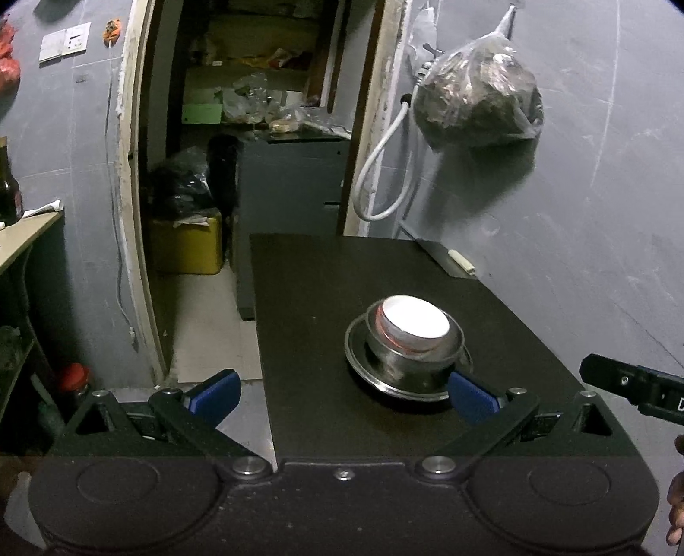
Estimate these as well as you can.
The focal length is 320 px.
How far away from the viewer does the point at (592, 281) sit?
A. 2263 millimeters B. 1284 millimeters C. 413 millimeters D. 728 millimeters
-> C
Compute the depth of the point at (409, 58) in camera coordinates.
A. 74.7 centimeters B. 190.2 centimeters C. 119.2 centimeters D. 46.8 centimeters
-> A
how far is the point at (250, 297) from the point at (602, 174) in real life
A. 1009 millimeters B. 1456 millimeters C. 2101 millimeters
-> B
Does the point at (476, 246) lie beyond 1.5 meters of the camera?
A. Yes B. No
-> B
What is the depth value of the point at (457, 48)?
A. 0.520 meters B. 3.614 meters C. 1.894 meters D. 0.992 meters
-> A
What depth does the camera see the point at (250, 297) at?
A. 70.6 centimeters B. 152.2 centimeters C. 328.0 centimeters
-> B
